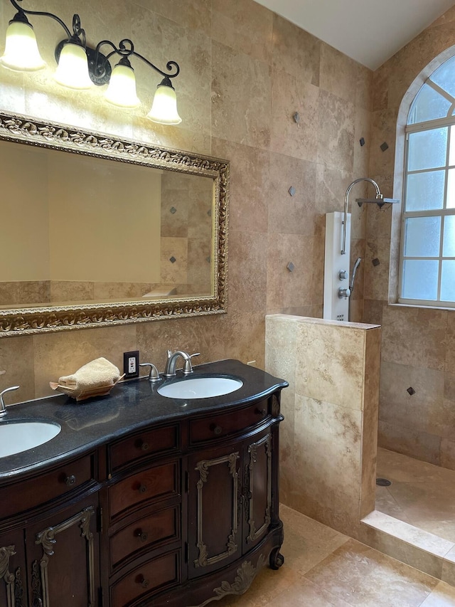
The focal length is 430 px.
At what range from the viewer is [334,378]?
2281mm

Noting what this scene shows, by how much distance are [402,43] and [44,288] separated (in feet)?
10.0

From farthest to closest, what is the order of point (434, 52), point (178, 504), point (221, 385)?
point (434, 52) → point (221, 385) → point (178, 504)

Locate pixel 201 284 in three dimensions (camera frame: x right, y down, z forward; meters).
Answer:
(-0.14, -0.10, 2.28)

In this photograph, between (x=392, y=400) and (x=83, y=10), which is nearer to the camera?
(x=83, y=10)

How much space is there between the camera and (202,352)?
230 cm

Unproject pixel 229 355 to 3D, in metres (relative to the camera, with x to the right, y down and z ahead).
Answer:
(0.01, 0.30, 2.45)

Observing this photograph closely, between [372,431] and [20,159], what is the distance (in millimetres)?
2086

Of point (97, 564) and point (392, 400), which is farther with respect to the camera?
point (392, 400)

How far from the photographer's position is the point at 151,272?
6.78ft

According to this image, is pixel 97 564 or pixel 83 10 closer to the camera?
pixel 97 564

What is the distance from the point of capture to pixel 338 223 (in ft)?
9.82

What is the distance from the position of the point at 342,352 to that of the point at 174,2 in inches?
75.3

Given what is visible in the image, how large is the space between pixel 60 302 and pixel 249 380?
0.91 metres

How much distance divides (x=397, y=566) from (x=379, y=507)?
49 cm

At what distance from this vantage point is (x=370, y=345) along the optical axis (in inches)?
85.0

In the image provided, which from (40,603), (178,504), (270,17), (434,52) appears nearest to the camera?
(40,603)

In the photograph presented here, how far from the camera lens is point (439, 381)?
308 cm

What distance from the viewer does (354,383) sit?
220 cm

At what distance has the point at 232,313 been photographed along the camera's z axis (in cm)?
245

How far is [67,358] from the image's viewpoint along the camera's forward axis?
5.90 feet

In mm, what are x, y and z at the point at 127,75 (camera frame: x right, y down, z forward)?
(-410, -935, 1751)

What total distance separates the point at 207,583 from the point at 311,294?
6.05ft
